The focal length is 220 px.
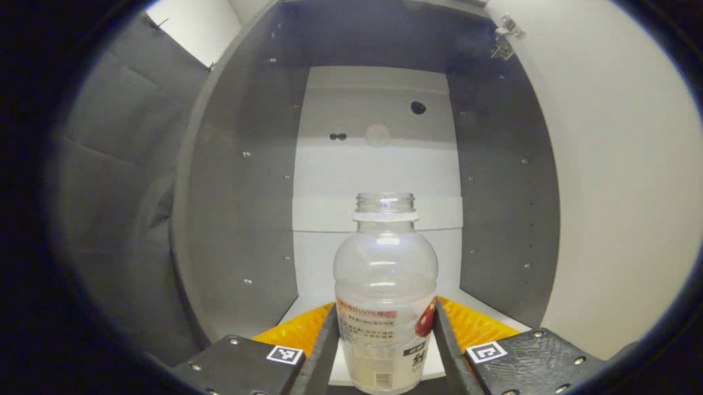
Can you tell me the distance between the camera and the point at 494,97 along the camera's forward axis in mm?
279

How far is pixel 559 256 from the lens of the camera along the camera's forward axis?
152 mm

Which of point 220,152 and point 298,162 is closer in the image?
point 220,152

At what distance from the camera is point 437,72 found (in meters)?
0.487

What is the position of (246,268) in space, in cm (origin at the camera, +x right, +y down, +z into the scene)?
(-13.1, 9.9, 23.6)

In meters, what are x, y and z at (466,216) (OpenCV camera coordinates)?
(0.244, 0.049, 0.424)

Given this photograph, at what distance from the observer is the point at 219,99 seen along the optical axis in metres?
0.166

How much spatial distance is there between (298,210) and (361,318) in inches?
15.10

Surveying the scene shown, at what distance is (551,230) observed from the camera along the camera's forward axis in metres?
0.180

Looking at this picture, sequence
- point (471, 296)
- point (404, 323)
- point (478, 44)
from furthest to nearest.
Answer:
point (471, 296) > point (478, 44) > point (404, 323)

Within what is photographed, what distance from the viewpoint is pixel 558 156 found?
0.157m

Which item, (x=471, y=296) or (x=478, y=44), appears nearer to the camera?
(x=478, y=44)

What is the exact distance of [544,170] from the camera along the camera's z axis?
191 millimetres

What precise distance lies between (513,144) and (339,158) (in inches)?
13.57

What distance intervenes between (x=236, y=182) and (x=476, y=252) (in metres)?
0.430

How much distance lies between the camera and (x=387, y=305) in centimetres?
9.8

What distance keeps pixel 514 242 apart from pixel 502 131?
0.204m
